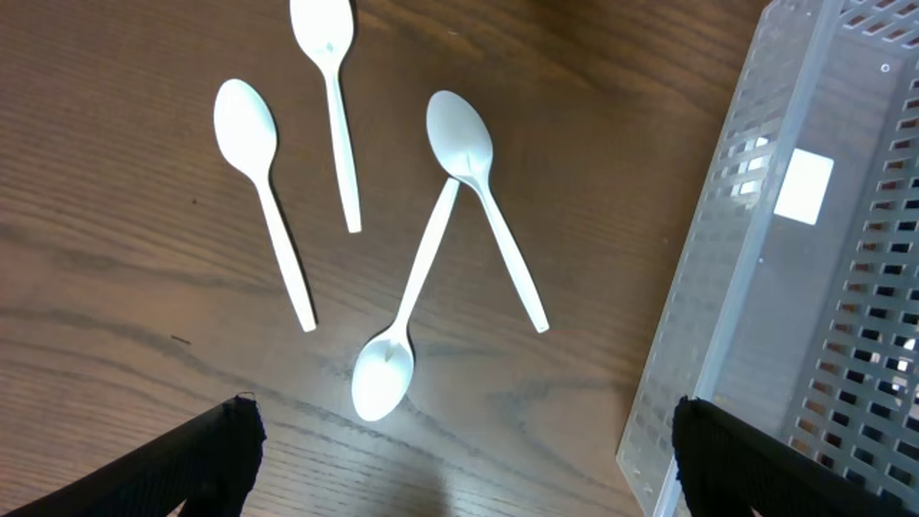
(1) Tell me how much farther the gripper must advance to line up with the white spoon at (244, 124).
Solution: 23.0 centimeters
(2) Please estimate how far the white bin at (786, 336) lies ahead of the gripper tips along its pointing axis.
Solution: 18.5 centimeters
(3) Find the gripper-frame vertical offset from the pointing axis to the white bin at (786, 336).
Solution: down: 11.1 centimeters
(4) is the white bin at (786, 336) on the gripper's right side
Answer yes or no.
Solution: yes
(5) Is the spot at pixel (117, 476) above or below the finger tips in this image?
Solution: below
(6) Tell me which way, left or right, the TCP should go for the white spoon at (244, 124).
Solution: left
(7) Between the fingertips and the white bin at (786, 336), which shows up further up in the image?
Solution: the white bin at (786, 336)
